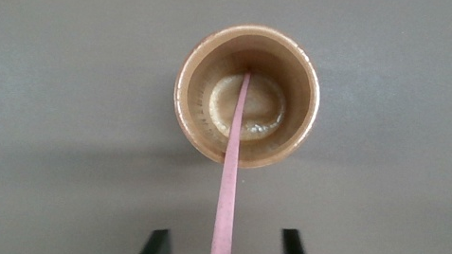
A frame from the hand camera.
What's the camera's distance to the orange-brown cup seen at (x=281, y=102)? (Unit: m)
Approx. 0.315 m.

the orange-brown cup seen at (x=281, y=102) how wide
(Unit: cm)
Approx. 8.1 cm.

